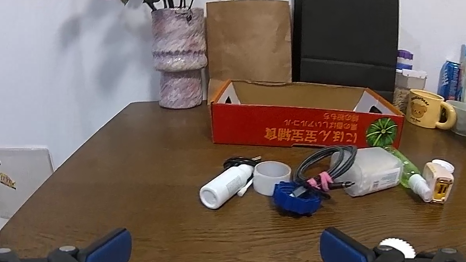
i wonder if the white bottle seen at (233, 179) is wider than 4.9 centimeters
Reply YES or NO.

NO

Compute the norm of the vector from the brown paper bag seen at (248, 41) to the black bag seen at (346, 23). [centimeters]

Roughly 24.2 centimeters.

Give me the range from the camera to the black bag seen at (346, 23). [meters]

Approximately 0.609 meters.

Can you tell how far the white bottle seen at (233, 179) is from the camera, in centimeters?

I'd say 34.2 centimeters.

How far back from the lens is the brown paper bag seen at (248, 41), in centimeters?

Depth: 68.5 centimeters.

